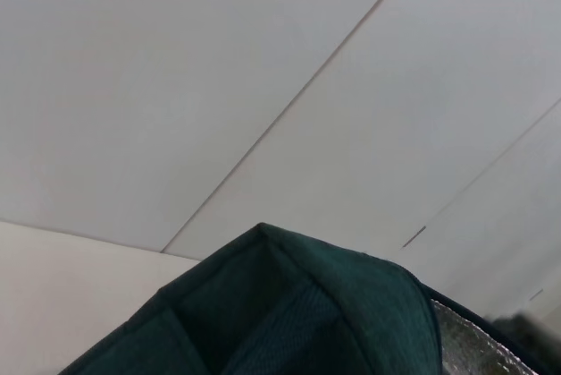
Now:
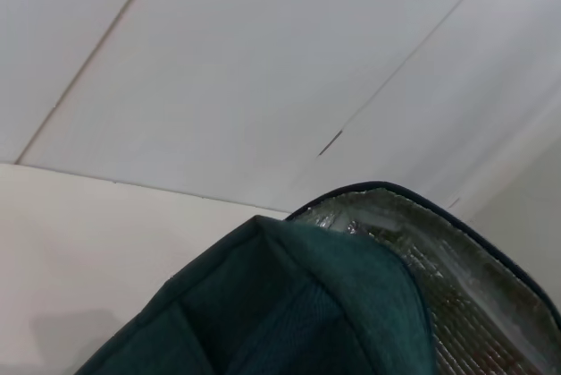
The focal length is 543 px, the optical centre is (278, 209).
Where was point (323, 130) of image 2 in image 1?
[408, 226]
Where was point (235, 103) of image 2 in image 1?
[333, 205]
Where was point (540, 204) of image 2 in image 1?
out of view
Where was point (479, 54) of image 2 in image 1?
[559, 161]
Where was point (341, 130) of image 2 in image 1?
[425, 226]
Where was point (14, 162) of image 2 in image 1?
[160, 251]
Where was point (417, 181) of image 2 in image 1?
[498, 272]
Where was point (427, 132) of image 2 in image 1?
[508, 227]
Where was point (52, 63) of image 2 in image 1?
[201, 181]
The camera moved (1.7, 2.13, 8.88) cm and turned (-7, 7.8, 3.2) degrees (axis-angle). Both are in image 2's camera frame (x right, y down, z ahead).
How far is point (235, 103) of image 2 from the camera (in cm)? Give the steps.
Same point in image 1: (333, 205)
Lens distortion: small
Without the rotation = (333, 205) rotated by (7, -7.8, -3.2) degrees = (257, 137)
Disparity in y = 137 - 103 = 34 px
Pixels from centre = 137 - 209 = -72 px
Depth = (focal length * move down - pixels from centre * move ahead) / disparity = (543 * 2.13 - (-72) * 8.88) / 34 = (1156.59 - (-639.36)) / 34 = 1795.95 / 34 = 52.8 cm
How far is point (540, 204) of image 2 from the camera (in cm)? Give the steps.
Same point in image 1: out of view, so can't triangulate
Depth by eye ~ 161.8 cm
